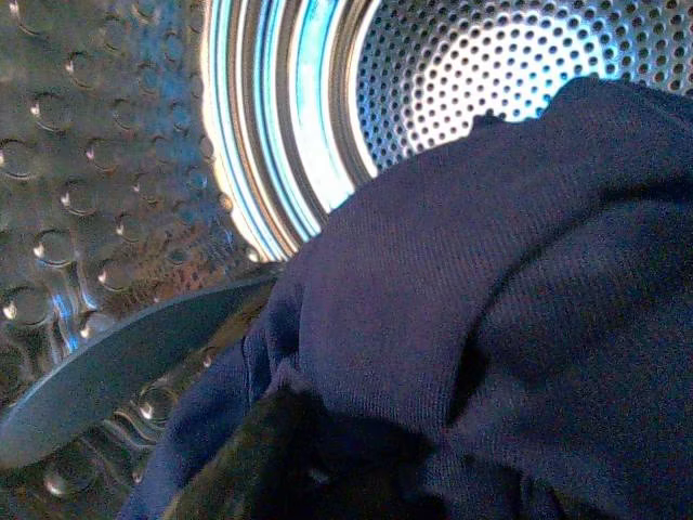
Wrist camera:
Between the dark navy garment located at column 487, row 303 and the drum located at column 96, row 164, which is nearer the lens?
the dark navy garment
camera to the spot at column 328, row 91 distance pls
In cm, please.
46.2 centimetres
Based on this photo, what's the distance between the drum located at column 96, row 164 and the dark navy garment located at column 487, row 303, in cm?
34.0 centimetres
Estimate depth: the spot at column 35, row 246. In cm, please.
25.8 centimetres
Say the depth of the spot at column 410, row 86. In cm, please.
45.4 centimetres
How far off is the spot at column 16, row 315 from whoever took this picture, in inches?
9.2 inches
